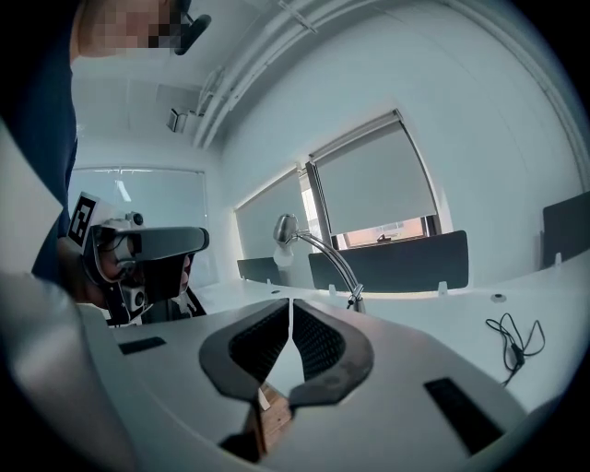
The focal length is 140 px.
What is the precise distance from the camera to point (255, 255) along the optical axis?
1.68 meters

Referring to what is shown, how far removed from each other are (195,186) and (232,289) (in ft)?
4.97

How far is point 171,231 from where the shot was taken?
0.11 m

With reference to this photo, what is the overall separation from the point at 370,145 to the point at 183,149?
2378mm

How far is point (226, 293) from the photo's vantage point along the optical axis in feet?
3.75

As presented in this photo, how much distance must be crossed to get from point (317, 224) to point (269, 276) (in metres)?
0.62

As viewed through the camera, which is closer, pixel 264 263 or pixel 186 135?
pixel 264 263

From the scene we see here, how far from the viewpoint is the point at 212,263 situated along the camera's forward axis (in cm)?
168.2

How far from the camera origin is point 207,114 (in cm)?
121.1

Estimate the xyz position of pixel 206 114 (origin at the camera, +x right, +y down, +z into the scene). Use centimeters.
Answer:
(-105.8, -143.2, 121.1)

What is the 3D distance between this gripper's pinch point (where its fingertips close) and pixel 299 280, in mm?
1173

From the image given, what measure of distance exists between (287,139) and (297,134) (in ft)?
0.36

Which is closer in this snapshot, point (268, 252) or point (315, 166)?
point (315, 166)

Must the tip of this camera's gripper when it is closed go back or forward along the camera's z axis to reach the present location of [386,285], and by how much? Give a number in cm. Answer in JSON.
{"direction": "forward", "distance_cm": 46.0}

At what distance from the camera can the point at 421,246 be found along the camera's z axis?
454mm

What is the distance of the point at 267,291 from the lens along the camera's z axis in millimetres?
1046

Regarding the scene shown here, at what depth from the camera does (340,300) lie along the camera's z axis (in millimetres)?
683

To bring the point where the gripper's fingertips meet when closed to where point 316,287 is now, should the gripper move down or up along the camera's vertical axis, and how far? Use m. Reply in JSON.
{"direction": "down", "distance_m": 0.294}

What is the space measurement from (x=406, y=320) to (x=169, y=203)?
94.09 inches

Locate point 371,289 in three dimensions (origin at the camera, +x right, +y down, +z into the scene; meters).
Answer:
(0.386, 0.279, 0.616)

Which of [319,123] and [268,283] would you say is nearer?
[319,123]

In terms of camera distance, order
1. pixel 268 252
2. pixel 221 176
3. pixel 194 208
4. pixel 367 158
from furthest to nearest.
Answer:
1. pixel 221 176
2. pixel 194 208
3. pixel 268 252
4. pixel 367 158

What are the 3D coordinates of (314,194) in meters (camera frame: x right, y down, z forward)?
(0.165, -0.313, 1.110)

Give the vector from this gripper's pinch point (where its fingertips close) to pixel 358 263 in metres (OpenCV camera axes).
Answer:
(0.328, 0.099, 0.553)

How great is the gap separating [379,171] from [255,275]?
4.565ft

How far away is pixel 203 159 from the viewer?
1.76 metres

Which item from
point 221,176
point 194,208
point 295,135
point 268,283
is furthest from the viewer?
point 221,176
